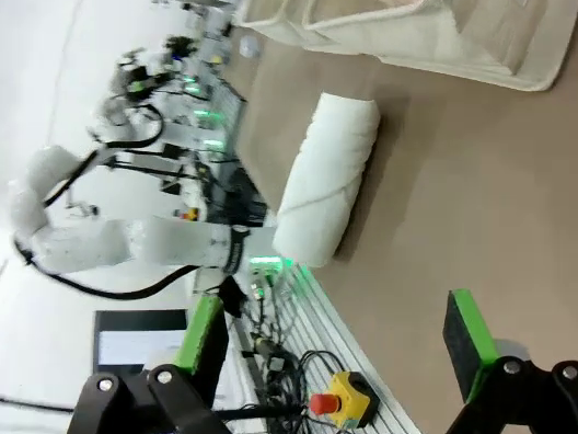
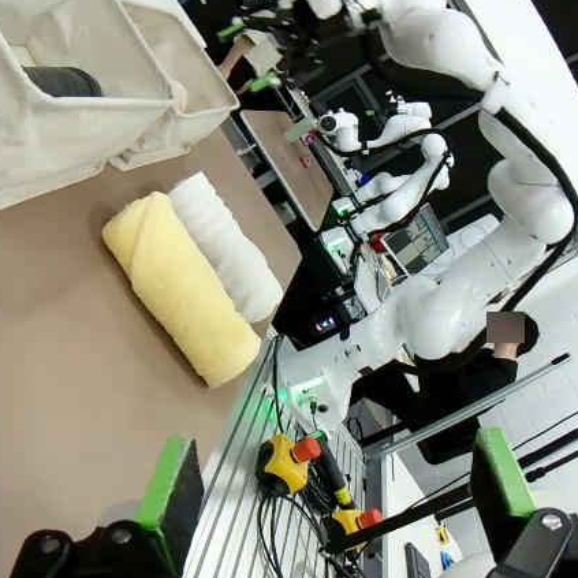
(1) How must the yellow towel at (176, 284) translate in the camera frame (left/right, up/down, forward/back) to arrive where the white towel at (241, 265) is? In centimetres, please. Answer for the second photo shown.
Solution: right by 4.1, up by 3.1 and forward by 14.4
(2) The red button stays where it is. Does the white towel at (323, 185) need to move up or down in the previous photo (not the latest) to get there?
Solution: down
